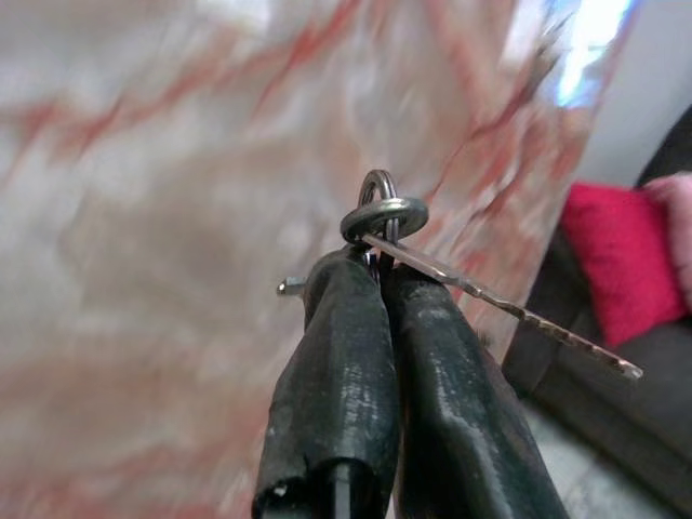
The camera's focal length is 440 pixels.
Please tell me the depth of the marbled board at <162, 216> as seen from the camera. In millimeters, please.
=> 225 millimeters
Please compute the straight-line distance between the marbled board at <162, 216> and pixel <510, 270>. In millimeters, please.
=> 419 millimeters
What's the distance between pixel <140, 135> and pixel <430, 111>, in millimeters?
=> 200 millimeters
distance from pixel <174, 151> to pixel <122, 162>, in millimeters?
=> 24 millimeters
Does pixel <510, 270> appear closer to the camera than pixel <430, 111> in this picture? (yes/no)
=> No
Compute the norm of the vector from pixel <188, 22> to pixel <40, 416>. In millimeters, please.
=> 216 millimeters
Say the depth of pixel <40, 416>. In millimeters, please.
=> 233 millimeters
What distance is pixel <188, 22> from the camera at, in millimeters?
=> 195 millimeters
